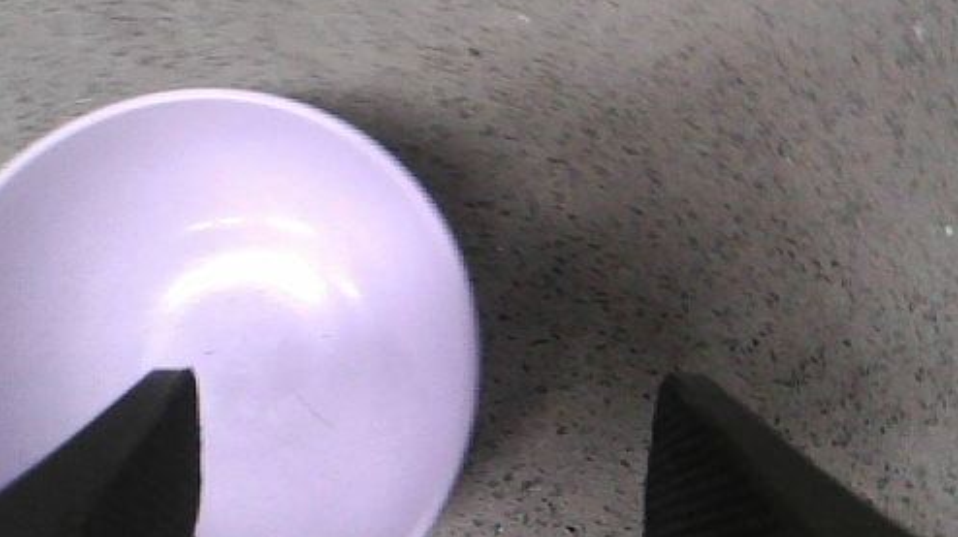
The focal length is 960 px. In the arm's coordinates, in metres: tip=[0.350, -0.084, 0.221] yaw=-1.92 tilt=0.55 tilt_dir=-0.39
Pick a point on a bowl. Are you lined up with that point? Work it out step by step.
Bowl: at (223, 233)
Going straight down, the gripper lands at: (408, 407)
Error right in the picture ≈ -0.053 m
Error up in the picture ≈ 0.049 m
Picture right, in the arm's axes = (cos(yaw), sin(yaw)) = (cos(-1.92), sin(-1.92)) = (-0.342, -0.940)
Picture up, in the arm's axes = (-sin(yaw), cos(yaw)) = (0.940, -0.342)
Move = error right × picture right + error up × picture up = -0.053 × (-0.342, -0.940) + 0.049 × (0.940, -0.342) = (0.064, 0.033) m
Goal = tip + move = (0.350, -0.084) + (0.064, 0.033) = (0.414, -0.051) m
Distance to move = √(0.064² + 0.033²) = 0.072 m
Lined up (within 0.02 m)? 0.072 ≥ 0.02, so no
